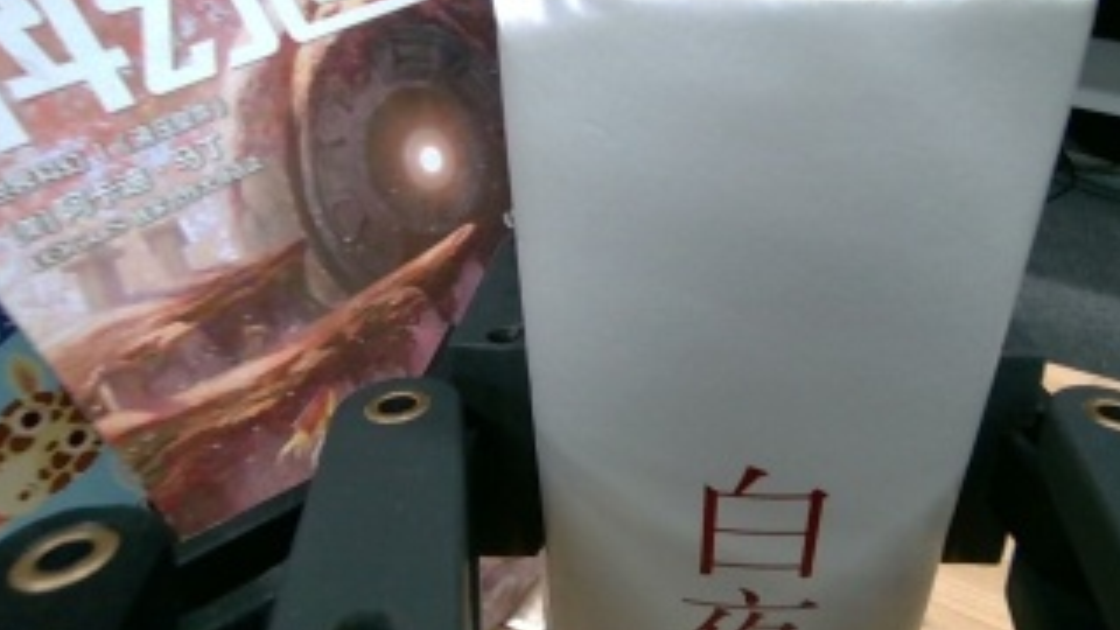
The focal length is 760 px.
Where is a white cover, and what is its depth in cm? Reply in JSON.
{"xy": [782, 152], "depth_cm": 5.3}
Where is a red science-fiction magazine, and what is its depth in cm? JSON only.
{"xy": [211, 162], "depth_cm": 20.8}
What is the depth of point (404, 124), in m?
0.251
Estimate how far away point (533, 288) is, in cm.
6.6
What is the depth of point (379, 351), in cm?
24.5
